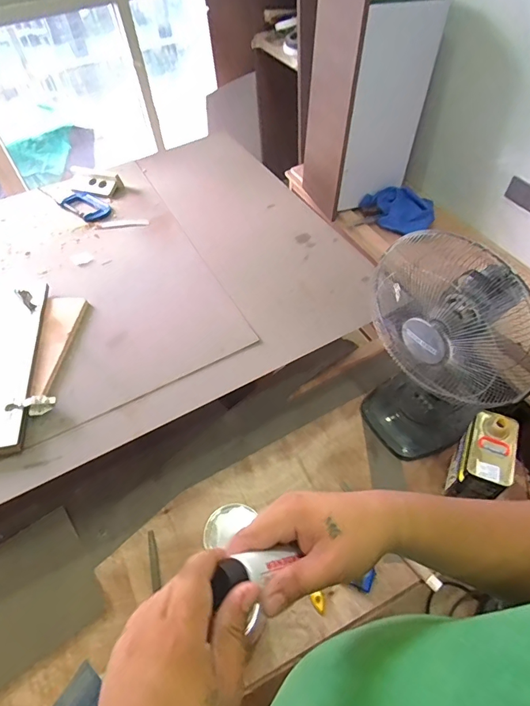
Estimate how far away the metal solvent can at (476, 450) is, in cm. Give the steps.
Edges: (484, 411), (484, 499)
Real size ≈ 19.7 cm
Apparent size = 499 − 411 = 88 px
Focal length ≈ 430 px
Distance from the camera = focal length × real size / apparent size = 430 × 19.7 / 88 = 96.3 cm
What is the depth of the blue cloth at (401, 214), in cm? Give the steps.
Edges: (367, 194), (428, 229)
Real size ≈ 26.1 cm
Apparent size = √((428 − 367)² + (229 − 194)²) = 70 px
Distance from the camera = focal length × real size / apparent size = 430 × 26.1 / 70 = 160.3 cm
